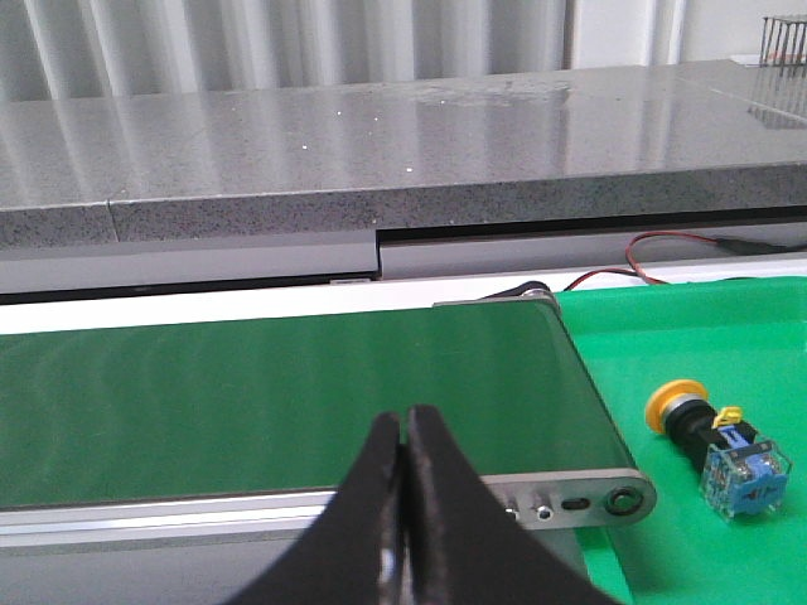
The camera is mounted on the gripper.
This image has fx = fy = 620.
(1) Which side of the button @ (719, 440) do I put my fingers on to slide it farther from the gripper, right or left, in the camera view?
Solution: left
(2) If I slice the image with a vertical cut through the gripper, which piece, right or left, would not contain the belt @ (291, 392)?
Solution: right
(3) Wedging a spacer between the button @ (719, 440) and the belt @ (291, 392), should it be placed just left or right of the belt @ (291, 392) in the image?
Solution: right
